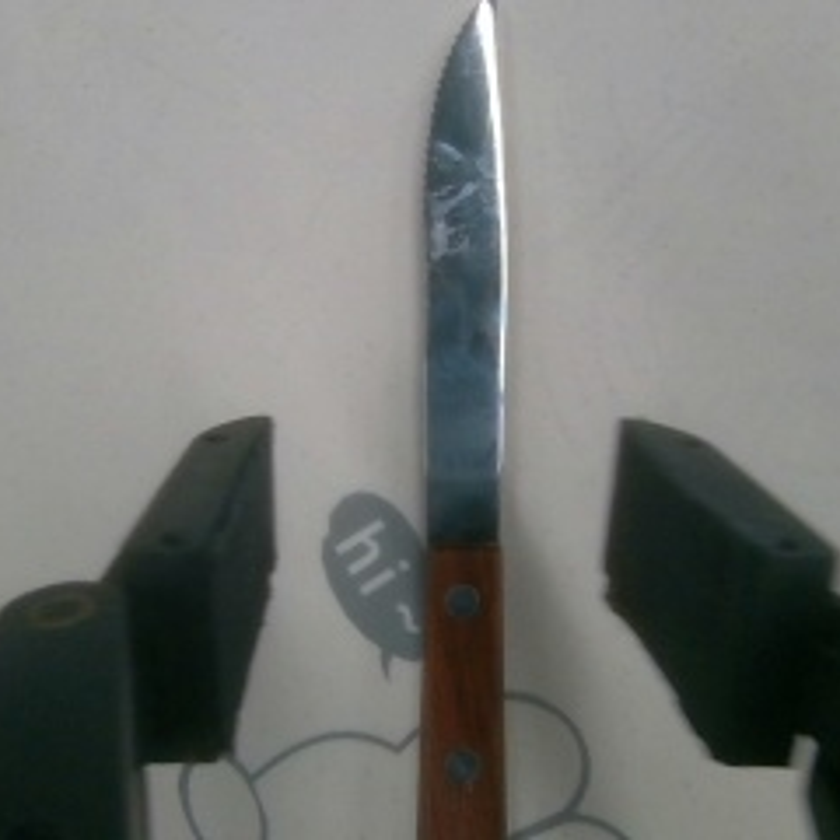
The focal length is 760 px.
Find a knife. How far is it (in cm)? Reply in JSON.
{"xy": [463, 404], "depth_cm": 13.9}
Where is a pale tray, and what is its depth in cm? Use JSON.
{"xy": [768, 211], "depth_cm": 14.5}
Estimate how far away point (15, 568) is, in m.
0.146
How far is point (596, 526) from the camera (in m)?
0.139
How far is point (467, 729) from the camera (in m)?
0.131
